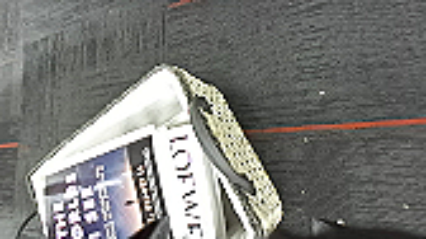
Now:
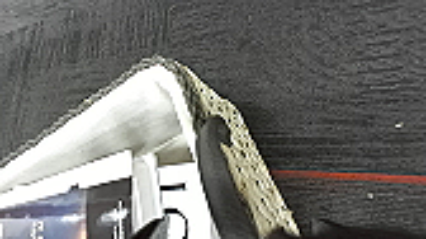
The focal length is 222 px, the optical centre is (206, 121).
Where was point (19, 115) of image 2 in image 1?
[54, 110]
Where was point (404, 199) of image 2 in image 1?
[324, 139]
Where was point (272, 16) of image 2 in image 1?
[240, 22]
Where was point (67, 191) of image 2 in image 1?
[119, 146]
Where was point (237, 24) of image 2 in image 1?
[215, 29]
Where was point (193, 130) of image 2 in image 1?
[187, 107]
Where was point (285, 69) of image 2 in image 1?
[250, 61]
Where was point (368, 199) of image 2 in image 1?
[304, 142]
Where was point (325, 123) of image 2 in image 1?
[278, 96]
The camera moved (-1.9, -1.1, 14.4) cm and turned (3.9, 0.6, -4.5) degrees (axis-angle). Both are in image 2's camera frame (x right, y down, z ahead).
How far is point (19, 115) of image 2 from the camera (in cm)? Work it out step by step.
Same point in image 1: (54, 110)
Lens distortion: small
Without the rotation = (54, 110) rotated by (-3.9, -0.6, 4.5) degrees = (52, 113)
Disparity in x = 52 − 19 = 33 px
Pixels from centre = 52 − 206 = -154 px
Depth = (focal length × move right − pixels from centre × move ahead) ÷ disparity = (222 × (-1.9) − (-154) × 14.4) ÷ 33 = (-421.8 − (-2217.6)) ÷ 33 = 1795.8 ÷ 33 = 54.4 cm
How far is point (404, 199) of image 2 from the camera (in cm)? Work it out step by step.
Same point in image 1: (324, 139)
Lens distortion: small
Without the rotation = (324, 139) rotated by (-3.9, -0.6, 4.5) degrees = (320, 163)
Disparity in x = 320 − 404 = -84 px
Pixels from centre = 320 − 206 = 114 px
Depth = (focal length × move right − pixels from centre × move ahead) ÷ disparity = (222 × (-1.9) − 114 × 14.4) ÷ (-84) = (-421.8 − 1641.6) ÷ (-84) = -2063.4 ÷ (-84) = 24.6 cm
